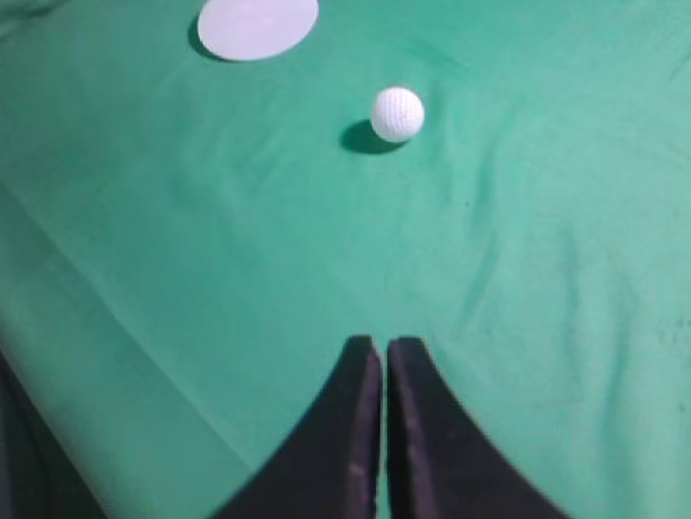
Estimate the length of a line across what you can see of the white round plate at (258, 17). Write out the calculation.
Real size ≈ 12.1 cm
Edge pixels: (199, 31), (316, 2)
Size in the image = √((316 - 199)² + (31 - 2)²) = 121 px
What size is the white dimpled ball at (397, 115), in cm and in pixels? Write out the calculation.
Real size ≈ 4.0 cm
Edge pixels: (397, 86), (397, 142)
Size in the image = 142 - 86 = 56 px
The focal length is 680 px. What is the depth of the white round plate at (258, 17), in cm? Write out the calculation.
Distance = focal length × real size / size in the image = 680 × 12.1 / 121 = 68.0 cm
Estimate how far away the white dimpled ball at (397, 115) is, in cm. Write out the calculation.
Distance = focal length × real size / size in the image = 680 × 4.0 / 56 = 48.6 cm
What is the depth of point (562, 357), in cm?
36.8
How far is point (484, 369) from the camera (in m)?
0.37
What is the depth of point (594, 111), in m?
0.49
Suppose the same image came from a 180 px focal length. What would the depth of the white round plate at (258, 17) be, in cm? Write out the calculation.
Distance = focal length × real size / size in the image = 180 × 12.1 / 121 = 18.0 cm
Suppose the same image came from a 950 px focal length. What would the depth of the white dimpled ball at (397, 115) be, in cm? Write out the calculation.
Distance = focal length × real size / size in the image = 950 × 4.0 / 56 = 67.9 cm
